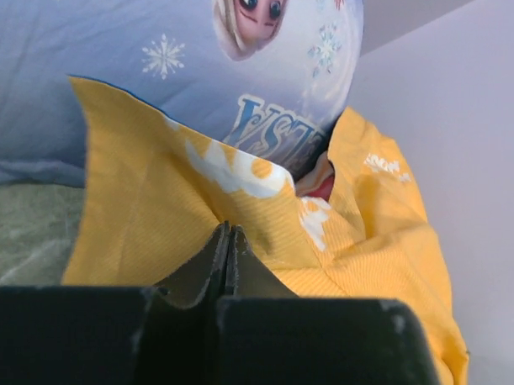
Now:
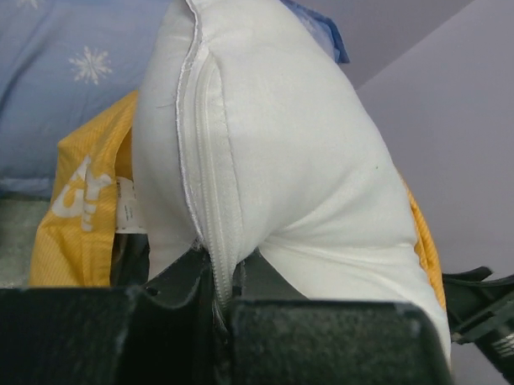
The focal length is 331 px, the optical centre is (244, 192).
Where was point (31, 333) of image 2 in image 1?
on the gripper
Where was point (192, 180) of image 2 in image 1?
moved
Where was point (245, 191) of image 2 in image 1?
moved
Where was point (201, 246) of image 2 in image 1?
on the gripper
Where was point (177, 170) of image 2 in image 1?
moved
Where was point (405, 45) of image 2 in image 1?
[414, 25]
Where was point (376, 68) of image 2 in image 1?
[375, 44]
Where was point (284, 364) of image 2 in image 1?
on the gripper
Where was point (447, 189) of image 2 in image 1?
[432, 192]
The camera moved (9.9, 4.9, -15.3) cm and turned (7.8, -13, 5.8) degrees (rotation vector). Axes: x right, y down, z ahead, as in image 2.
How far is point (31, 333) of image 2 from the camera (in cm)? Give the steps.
In image 1: it moves with the camera, so can't triangulate
Estimated depth ≈ 3.1 cm
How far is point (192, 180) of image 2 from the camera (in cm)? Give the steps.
In image 1: it moved, so can't triangulate
Estimated depth ≈ 10.0 cm
